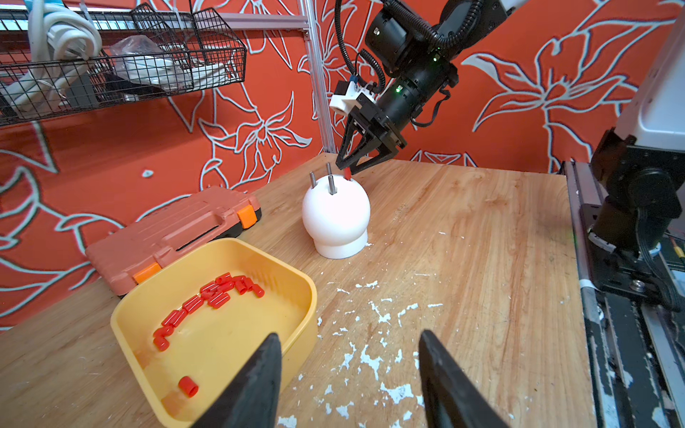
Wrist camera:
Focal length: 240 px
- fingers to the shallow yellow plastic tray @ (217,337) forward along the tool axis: 0.145 m
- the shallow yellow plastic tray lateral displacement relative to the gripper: Left by 0.168 m
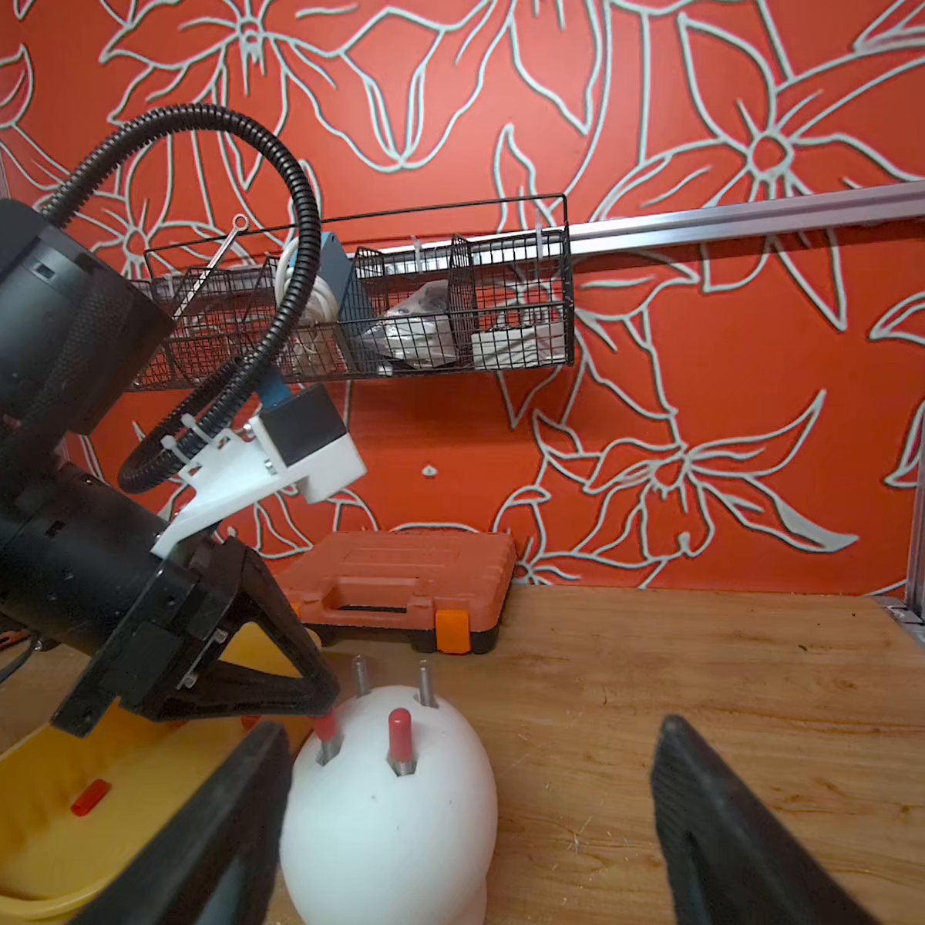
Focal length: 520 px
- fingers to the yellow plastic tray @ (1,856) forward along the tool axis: 0.129 m
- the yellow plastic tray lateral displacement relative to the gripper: Left by 0.311 m
